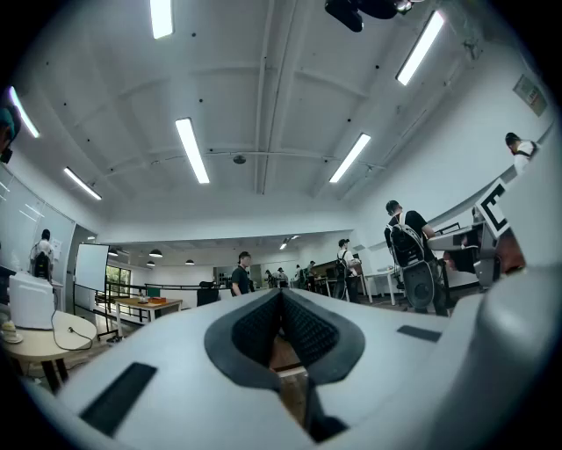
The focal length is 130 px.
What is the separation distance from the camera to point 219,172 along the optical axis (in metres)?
2.953

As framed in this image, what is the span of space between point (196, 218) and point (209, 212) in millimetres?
377

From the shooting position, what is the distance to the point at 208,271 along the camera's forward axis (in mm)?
4742

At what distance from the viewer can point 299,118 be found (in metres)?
1.922

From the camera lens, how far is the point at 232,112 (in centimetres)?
173.8

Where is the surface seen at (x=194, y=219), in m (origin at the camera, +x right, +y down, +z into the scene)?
(-2.167, -0.109, 3.055)

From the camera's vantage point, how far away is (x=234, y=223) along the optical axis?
126.06 inches

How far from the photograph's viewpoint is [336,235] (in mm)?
5088

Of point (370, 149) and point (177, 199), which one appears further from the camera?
point (177, 199)

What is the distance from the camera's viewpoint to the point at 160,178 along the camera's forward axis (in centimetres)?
268.3

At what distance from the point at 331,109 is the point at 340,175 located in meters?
1.254

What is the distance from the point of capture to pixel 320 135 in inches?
88.96

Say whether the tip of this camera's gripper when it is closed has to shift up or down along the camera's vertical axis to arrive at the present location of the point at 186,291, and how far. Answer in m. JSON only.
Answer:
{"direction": "down", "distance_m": 1.419}

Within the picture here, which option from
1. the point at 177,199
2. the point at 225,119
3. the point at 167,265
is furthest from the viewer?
the point at 167,265

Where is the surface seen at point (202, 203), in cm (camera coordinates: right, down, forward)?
(-205.6, -53.9, 324.0)

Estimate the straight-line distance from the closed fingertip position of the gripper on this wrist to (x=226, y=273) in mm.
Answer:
5560

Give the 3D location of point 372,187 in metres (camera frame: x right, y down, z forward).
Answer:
(2.570, -0.988, 3.132)

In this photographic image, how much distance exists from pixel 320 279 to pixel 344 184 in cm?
408.3

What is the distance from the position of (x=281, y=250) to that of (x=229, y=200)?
129.91 inches

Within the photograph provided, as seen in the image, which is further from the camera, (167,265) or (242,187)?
(167,265)

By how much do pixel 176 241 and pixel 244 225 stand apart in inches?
71.00

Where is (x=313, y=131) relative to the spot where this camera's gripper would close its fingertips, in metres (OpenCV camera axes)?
(0.632, -1.799, 2.059)

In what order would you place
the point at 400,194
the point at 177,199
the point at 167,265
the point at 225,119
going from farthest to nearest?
the point at 167,265, the point at 177,199, the point at 400,194, the point at 225,119

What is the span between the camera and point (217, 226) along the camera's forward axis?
310.1cm

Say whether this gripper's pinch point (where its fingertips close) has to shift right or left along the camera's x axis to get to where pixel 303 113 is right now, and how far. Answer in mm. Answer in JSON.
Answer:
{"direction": "right", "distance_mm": 403}

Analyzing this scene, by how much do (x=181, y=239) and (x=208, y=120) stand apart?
2.676 m

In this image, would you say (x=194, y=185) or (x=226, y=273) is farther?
(x=226, y=273)
